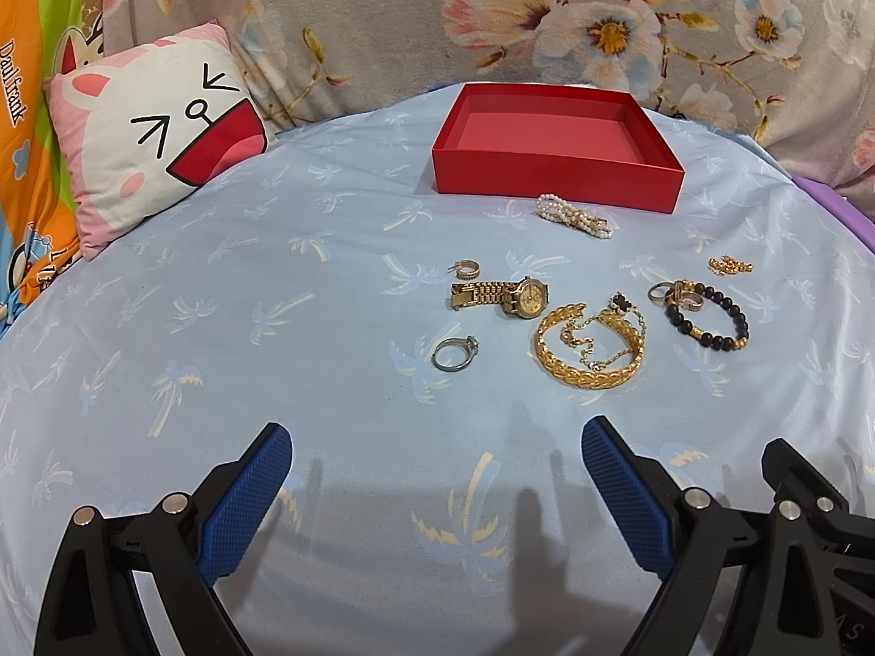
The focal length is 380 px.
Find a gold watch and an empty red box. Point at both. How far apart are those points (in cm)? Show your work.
Gold watch: at (504, 296), depth ≈ 21.4 cm
Empty red box: at (556, 158), depth ≈ 29.9 cm
Difference in the image plane ≈ 14.3 cm
Depth difference = 29.9 − 21.4 = 8.5 cm
Straight-line distance = √(difference in the image plane² + depth difference²) = √(14.3² + 8.5²) = 16.6 cm
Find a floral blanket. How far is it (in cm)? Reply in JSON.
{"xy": [556, 9], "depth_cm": 40.6}
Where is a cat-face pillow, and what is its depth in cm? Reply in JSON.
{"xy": [159, 131], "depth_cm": 37.7}
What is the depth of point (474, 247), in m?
0.28
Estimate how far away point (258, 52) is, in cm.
50.0
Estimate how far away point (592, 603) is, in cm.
9.6
